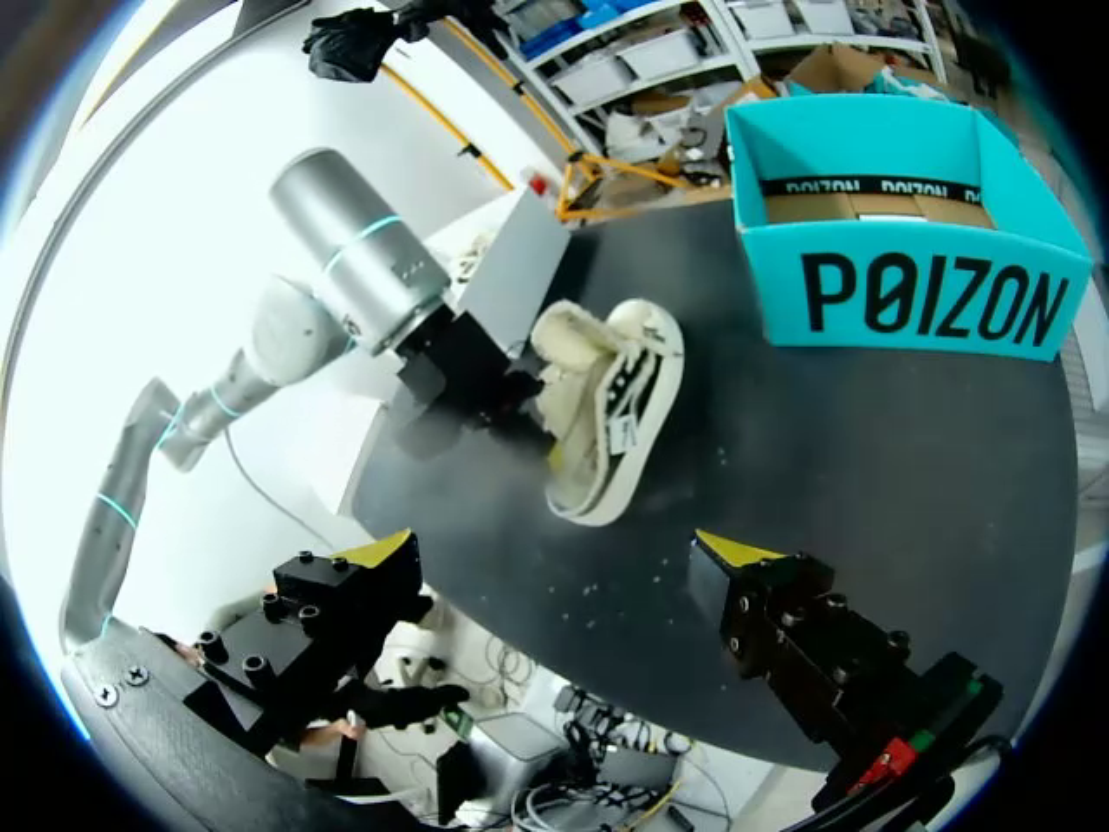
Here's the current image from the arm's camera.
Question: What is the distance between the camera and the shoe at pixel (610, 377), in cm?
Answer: It's 33.3 cm away.

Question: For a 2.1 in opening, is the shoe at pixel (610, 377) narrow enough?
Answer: no

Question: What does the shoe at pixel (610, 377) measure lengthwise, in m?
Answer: I make the shoe at pixel (610, 377) about 0.189 m.

